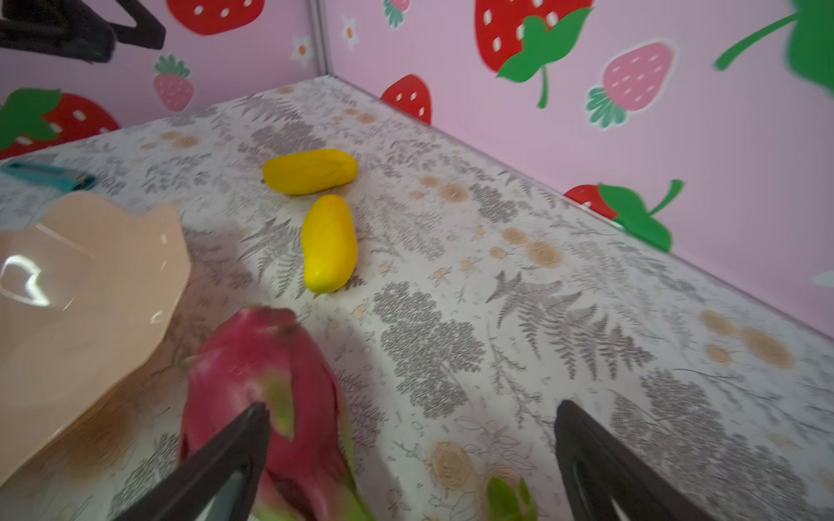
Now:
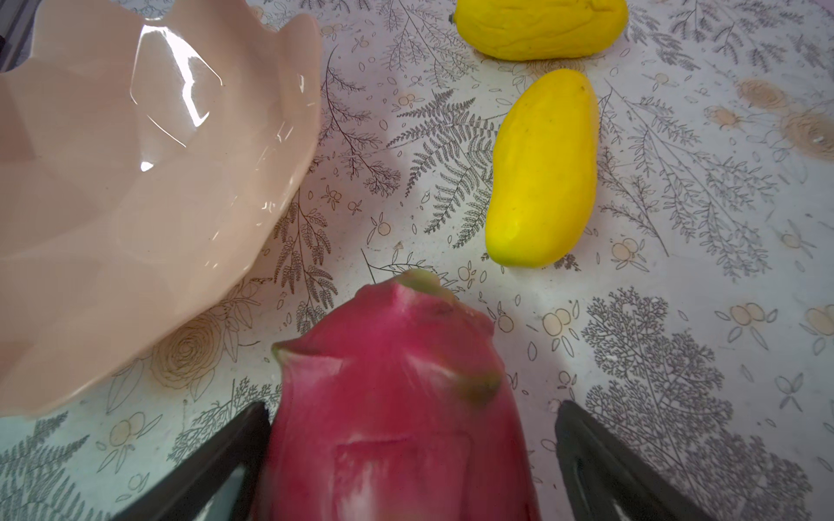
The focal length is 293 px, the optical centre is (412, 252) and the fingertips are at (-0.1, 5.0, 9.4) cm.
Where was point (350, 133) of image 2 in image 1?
[210, 260]
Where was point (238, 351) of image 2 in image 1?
[153, 421]
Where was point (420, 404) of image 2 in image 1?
[264, 342]
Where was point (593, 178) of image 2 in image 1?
[353, 237]
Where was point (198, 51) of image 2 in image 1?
[69, 241]
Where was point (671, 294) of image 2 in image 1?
[409, 277]
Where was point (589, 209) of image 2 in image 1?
[355, 251]
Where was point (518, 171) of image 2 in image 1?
[310, 245]
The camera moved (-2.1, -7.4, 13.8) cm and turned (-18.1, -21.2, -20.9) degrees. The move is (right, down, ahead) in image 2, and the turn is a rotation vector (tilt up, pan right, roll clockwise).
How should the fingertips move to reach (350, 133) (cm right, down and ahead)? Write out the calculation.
In image 1: (210, 260)
Lens distortion: small, but non-square pixels can throw off triangulation
Depth ≈ 21.9 cm
Right of the camera ≈ -4.6 cm
Down from the camera ≈ -8.3 cm
From the fingertips = (right, down, depth) - fingertips = (-4.6, -8.3, 21.9) - (-0.1, 5.0, 9.4) = (-4.5, -13.3, 12.5) cm
Would the fingertips close on that exact spot? no
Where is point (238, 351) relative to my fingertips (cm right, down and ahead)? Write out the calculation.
In image 1: (153, 421)
Lens distortion: small
Without the rotation = (153, 421) rotated by (18.1, 21.2, 20.9) degrees = (297, 236)
Disparity in y = 236 - 351 = -115 px
Pixels from centre = 236 - 252 = -16 px
Depth = (focal length · move down - pixels from centre · move ahead) / disparity = (293 · (-7.4) - (-16) · 13.8) / (-115) = (-2168.2 - (-220.8)) / (-115) = -1947.4 / (-115) = 16.9 cm
Right of the camera ≈ -10.0 cm
Down from the camera ≈ 5.4 cm
From the fingertips = (right, down, depth) - fingertips = (-10.0, 5.4, 16.9) - (-0.1, 5.0, 9.4) = (-9.9, 0.4, 7.5) cm
Would the fingertips close on that exact spot? no
